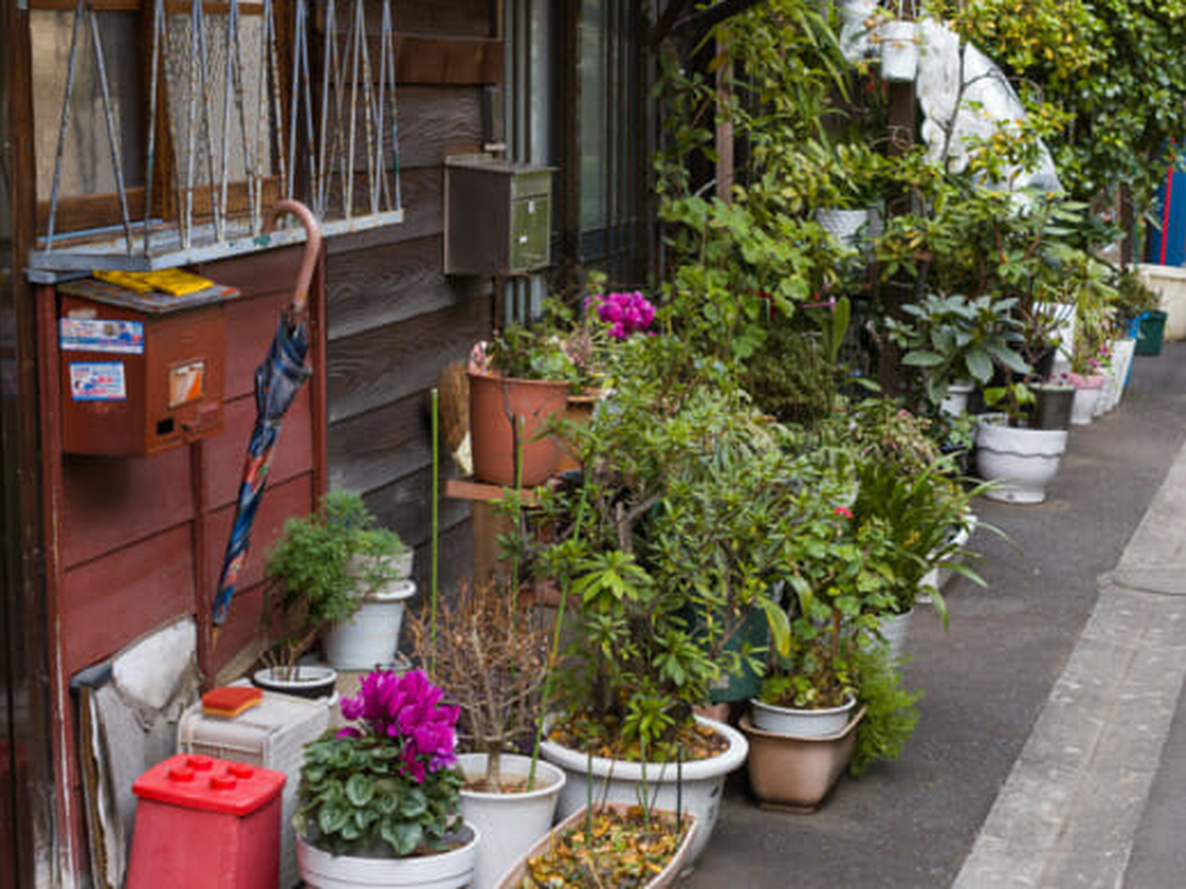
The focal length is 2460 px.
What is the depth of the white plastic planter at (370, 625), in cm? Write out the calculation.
Edge pixels: (392, 581), (392, 665)
Physical span ≈ 26.3 cm
Span in the image = 665 - 581 = 84 px
Depth = focal length · physical span / span in the image = 2460 · 26.3 / 84 = 770.2 cm
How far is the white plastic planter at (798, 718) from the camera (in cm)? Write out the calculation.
Edge pixels: (748, 722), (858, 719)
Physical span ≈ 35.7 cm
Span in the image = √((858 - 748)² + (722 - 719)²) = 110 px
Depth = focal length · physical span / span in the image = 2460 · 35.7 / 110 = 798.4 cm
